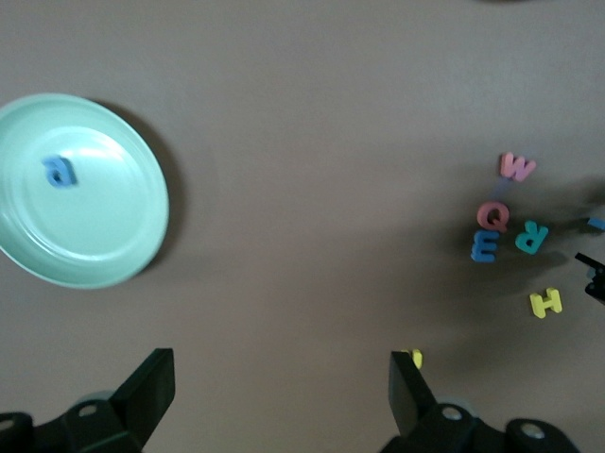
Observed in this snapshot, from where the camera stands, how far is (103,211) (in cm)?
39.6

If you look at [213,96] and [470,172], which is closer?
[213,96]

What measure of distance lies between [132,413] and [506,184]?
0.41 meters

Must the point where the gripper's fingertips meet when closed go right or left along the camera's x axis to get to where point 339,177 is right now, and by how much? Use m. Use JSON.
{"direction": "right", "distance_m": 0.048}

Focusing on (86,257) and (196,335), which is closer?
(86,257)

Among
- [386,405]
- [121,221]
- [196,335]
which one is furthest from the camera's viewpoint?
[386,405]

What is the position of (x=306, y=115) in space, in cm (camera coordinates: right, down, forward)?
(0.1, -11.9, 38.0)

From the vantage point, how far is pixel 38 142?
0.38 m

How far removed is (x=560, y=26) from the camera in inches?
14.34

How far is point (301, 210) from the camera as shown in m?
0.41

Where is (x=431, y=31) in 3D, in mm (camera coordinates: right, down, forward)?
(126, -199, 362)

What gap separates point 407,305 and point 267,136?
0.840 feet

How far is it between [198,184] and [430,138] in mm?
254

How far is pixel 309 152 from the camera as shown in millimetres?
390

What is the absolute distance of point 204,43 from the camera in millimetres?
360

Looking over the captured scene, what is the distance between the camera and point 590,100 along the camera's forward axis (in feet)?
1.26

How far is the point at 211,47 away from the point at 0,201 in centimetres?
27.5

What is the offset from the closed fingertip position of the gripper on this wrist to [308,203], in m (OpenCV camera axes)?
(0.014, -0.092, 0.240)

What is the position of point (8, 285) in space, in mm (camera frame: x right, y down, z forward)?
(-344, 64, 421)

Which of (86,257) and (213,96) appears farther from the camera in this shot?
(86,257)

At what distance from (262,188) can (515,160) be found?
27.5cm

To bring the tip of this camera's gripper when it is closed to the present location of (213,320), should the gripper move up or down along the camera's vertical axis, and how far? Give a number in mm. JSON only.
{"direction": "down", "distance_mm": 46}

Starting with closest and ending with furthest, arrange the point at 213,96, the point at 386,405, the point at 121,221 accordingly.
the point at 213,96 < the point at 121,221 < the point at 386,405

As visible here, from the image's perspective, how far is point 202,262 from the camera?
1.374ft

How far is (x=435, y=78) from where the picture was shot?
1.226ft

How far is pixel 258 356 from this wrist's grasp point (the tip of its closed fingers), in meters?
0.31

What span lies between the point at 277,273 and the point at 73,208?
23.4 cm
